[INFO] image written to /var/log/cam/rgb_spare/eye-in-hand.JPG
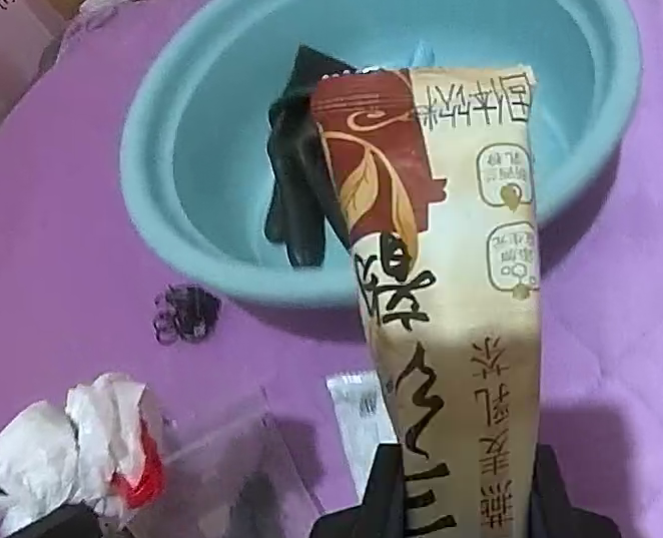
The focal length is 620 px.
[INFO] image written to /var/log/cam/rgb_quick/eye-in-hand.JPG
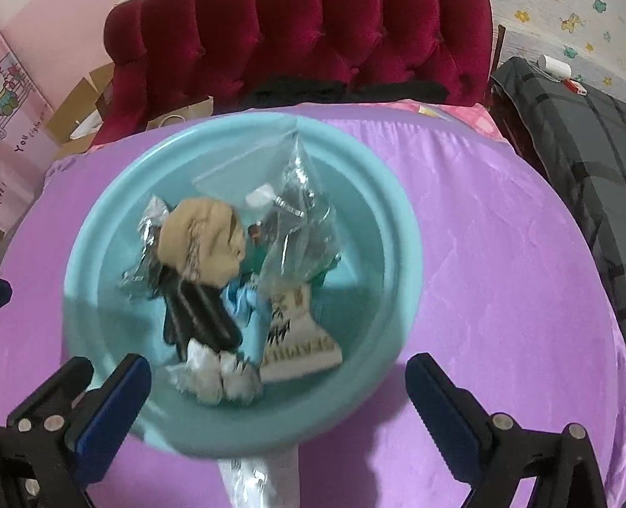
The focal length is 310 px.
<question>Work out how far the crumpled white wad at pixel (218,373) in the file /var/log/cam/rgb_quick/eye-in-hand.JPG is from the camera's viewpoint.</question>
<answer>20.8 centimetres.</answer>
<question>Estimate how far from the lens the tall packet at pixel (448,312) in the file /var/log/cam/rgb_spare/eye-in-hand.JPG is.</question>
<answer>11.8 centimetres.</answer>
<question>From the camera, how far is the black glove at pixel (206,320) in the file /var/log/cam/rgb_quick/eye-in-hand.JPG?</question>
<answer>24.5 centimetres.</answer>
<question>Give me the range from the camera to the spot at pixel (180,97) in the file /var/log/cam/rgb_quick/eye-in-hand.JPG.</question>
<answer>86.8 centimetres.</answer>
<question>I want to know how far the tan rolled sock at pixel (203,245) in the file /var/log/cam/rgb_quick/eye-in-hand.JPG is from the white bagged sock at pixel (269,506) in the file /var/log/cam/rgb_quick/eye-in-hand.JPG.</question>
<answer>20.9 centimetres.</answer>
